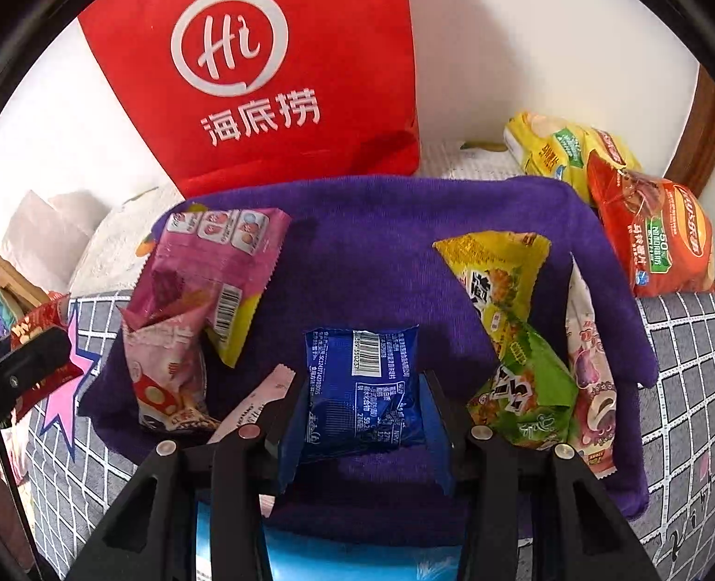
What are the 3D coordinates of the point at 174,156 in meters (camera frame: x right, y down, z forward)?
(-0.160, -0.119, 0.193)

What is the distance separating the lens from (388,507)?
0.108 m

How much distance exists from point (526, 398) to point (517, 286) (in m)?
0.055

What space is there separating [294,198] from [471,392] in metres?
0.174

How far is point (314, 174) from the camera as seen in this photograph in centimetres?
21.3

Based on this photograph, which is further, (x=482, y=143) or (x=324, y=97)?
(x=482, y=143)

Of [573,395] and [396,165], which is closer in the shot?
[573,395]

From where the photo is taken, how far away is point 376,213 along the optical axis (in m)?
0.197

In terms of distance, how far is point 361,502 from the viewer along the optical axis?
0.368ft

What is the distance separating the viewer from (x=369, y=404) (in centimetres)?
10.1

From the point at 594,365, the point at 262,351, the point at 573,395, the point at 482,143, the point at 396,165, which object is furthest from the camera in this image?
the point at 482,143

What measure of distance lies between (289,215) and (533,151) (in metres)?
0.219

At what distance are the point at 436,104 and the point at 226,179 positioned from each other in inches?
8.85

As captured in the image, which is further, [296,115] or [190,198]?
[190,198]

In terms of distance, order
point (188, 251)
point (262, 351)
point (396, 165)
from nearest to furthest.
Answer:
point (188, 251)
point (262, 351)
point (396, 165)

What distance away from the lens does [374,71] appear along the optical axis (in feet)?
0.455

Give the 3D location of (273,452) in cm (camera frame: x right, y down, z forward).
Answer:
(-2.4, 4.4, 6.7)

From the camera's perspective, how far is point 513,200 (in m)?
0.173

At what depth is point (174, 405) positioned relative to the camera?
4.46 inches

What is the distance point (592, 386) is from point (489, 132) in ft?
0.946

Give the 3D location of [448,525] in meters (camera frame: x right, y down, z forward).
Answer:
(0.040, 0.104, 0.091)

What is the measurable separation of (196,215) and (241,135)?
7.7 centimetres

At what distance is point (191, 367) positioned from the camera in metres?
0.128
